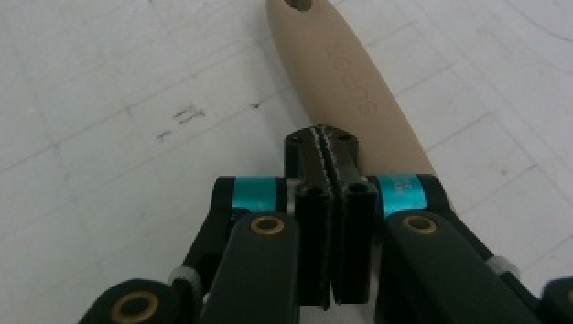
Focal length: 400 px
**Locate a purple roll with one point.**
No purple roll in view, so I can't say.

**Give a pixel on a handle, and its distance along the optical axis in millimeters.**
x=337, y=55, 99 mm

